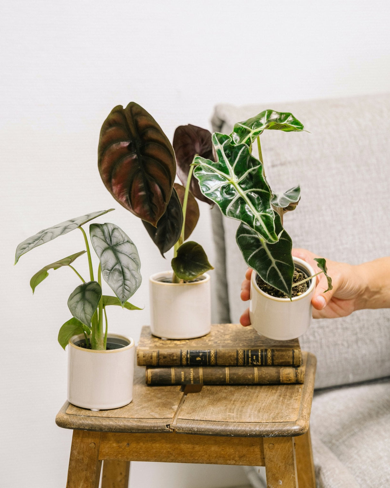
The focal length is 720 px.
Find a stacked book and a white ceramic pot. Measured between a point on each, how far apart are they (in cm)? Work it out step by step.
Stacked book: at (220, 358), depth: about 85.6 cm
White ceramic pot: at (281, 310), depth: about 80.5 cm
Offset in the image plane: about 9.1 cm
Depth offset = 85.6 - 80.5 = 5.1 cm
Distance = sqrt(offset in the image plane^2 + depth offset^2) = sqrt(9.1^2 + 5.1^2) = 10.4 cm
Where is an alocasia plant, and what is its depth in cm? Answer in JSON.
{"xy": [253, 196], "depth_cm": 70.4}
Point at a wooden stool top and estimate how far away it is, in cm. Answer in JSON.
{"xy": [206, 408], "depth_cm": 79.8}
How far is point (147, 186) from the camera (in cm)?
75.8
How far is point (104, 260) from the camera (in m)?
0.72
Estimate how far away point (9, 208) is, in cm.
110.9
